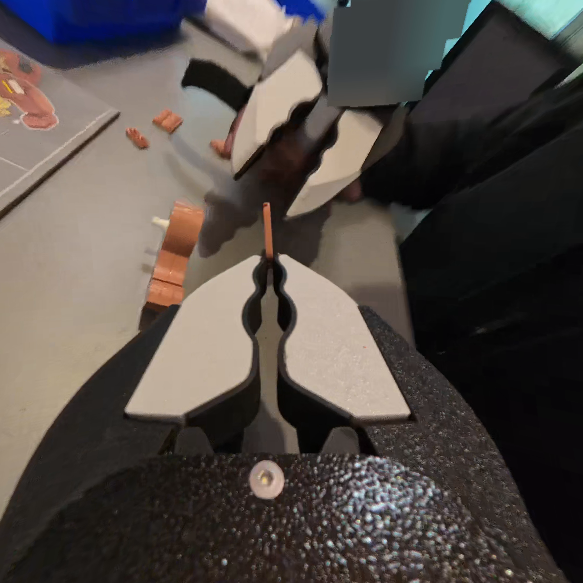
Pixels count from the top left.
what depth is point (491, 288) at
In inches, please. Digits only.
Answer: 9.4
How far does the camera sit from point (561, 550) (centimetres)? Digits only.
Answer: 16.7
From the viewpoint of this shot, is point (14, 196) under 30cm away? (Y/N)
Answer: Y
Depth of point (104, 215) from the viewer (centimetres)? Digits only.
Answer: 16.3
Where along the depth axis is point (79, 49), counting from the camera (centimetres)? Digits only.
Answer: 21.6
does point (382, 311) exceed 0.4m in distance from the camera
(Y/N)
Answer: N
